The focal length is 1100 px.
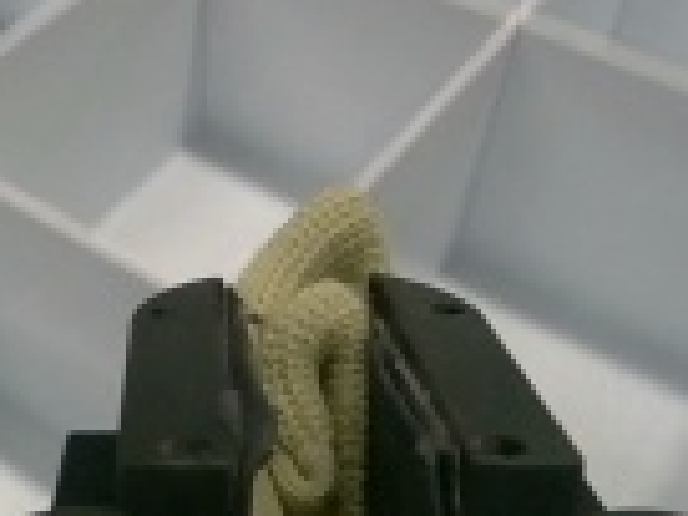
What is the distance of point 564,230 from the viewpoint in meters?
0.200

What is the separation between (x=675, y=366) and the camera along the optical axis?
0.204 m

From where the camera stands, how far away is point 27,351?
167 millimetres

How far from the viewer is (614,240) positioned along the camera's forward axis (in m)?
0.196

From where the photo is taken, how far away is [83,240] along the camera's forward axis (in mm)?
141

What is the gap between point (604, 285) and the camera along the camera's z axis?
20.3 centimetres

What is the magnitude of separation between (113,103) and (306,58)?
3.7 centimetres

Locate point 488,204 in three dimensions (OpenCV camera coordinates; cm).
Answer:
(2.5, -0.9, 20.5)

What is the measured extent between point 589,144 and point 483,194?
0.024 m

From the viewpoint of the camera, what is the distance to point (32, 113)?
0.181 m

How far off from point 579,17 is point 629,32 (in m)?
0.037

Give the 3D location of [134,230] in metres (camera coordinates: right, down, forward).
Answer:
(-0.042, -0.005, 0.216)

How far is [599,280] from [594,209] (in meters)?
0.015

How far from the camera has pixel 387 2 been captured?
0.632 ft

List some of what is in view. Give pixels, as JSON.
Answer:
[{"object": "cream cord", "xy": [321, 260]}]
